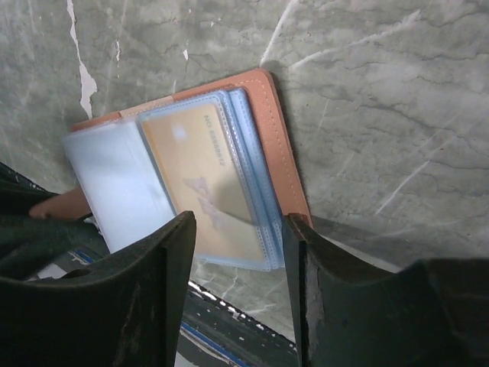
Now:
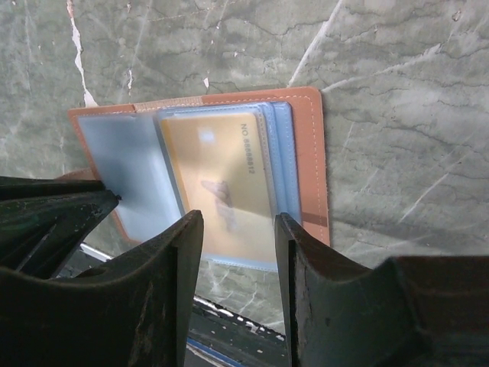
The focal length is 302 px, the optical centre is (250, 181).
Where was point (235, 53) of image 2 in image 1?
[212, 23]
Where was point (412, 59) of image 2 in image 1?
[390, 27]
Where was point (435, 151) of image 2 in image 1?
[414, 135]
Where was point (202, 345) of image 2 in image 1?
[189, 326]
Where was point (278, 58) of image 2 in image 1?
[252, 28]
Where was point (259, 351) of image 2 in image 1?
[241, 338]
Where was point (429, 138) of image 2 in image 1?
[408, 120]
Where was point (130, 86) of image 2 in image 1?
[118, 58]
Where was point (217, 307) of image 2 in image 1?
[201, 289]
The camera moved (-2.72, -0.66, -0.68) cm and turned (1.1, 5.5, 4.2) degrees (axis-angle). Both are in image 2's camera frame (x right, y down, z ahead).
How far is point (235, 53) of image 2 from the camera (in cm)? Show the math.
Same point in image 1: (212, 23)
Lens distortion: small
Corrected for the turn = (212, 23) rotated by (-1.1, -5.5, -4.2) degrees = (171, 32)
Disparity in x = 171 - 235 = -64 px
Pixels from centre = 171 - 250 = -79 px
Depth = (focal length * move right - pixels from centre * move ahead) / disparity = (302 * (-2.72) - (-79) * (-0.68)) / (-64) = (-821.44 - 53.72) / (-64) = -875.16 / (-64) = 13.7 cm
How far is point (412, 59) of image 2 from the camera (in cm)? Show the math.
Same point in image 1: (390, 27)
Lens distortion: small
Corrected for the turn = (390, 27) rotated by (-1.1, -5.5, -4.2) degrees = (344, 31)
Disparity in x = 344 - 412 = -68 px
Pixels from centre = 344 - 250 = 94 px
Depth = (focal length * move right - pixels from centre * move ahead) / disparity = (302 * (-2.72) - 94 * (-0.68)) / (-68) = (-821.44 - (-63.92)) / (-68) = -757.52 / (-68) = 11.1 cm
